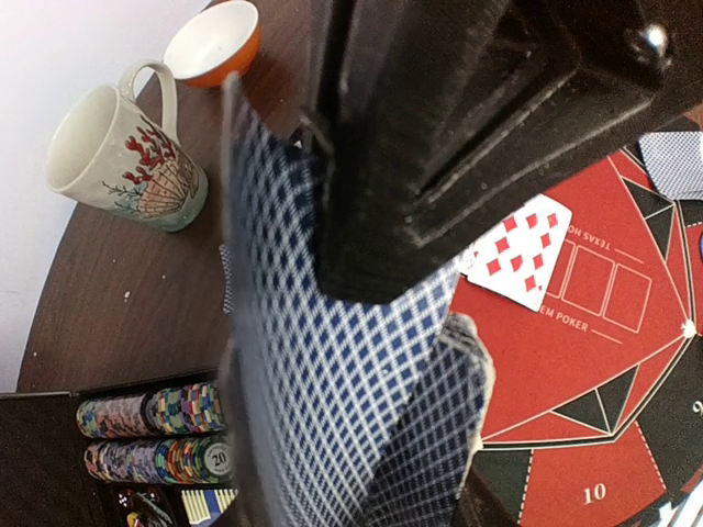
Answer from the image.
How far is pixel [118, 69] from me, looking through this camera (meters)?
Estimated at 0.359 m.

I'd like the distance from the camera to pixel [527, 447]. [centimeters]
It's 23.1 cm away.

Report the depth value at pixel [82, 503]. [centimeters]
Roughly 25.4 cm.

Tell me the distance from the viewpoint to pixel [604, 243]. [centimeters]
About 24.7 cm from the camera.

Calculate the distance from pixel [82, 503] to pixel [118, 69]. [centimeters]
roughly 51.5 cm

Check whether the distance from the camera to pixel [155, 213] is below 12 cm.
No

